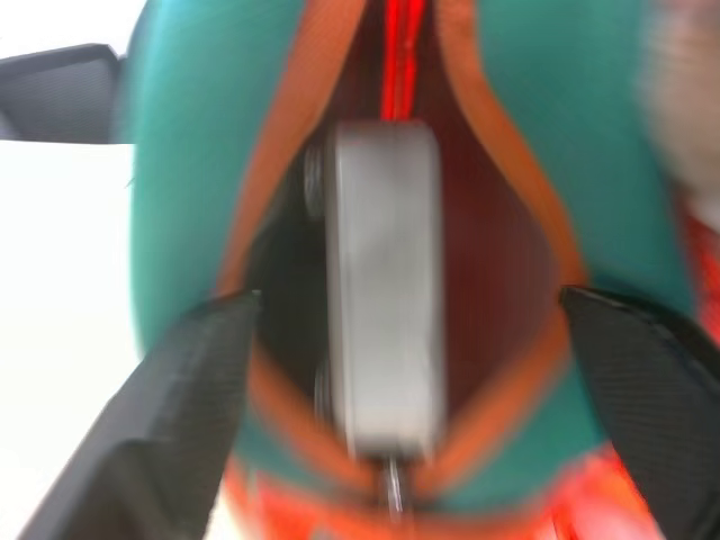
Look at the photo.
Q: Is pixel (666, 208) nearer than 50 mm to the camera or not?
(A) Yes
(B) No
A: (B) No
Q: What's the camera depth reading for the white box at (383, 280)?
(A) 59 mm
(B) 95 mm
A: (B) 95 mm
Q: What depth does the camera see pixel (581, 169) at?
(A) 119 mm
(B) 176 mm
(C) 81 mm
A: (C) 81 mm
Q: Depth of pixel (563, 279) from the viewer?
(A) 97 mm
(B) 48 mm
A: (A) 97 mm
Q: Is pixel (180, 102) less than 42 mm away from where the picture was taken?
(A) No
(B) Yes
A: (A) No
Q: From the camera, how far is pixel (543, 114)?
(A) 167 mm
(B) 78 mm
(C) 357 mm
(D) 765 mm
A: (B) 78 mm
